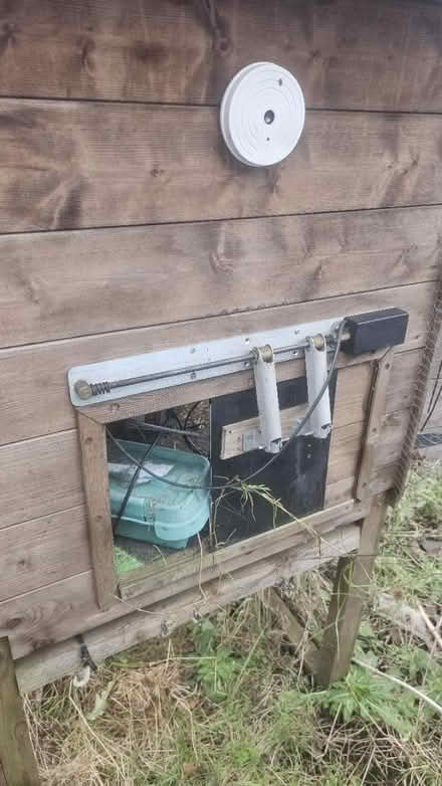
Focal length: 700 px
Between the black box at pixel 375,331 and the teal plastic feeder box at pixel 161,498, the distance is 35.4cm.
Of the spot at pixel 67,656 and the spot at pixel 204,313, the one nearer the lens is the spot at pixel 204,313.
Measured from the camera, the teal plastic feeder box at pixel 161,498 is 92.9cm away.
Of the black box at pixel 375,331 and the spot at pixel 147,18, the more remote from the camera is the black box at pixel 375,331.
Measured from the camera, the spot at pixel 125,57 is 62.9cm away.
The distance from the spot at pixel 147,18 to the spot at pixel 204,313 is 28.8cm.
